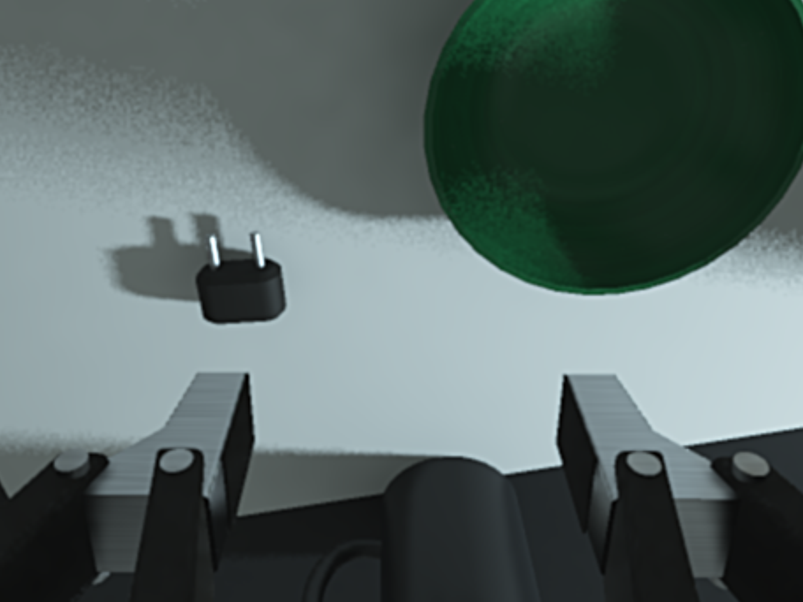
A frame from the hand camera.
Is the bowl at (622, 104) to the gripper's left or to its right?
right

Is the mug at (442, 548) to the gripper's left or to its right?
right

Is the plug at (240, 286) to the gripper's left or to its right?
left

Is pixel (166, 198) to the gripper's left or to its right?
left

The mug at (442, 548): still ahead of the fingertips after they advance 7 centimeters in the direction they face?
yep

The distance from the gripper fingertips to pixel (400, 432) is what? A rough figure will do.
~25 centimeters

How far must the jaws travel forward to reach the level of the bowl at (622, 104)? A rough figure will do.
~18 centimeters

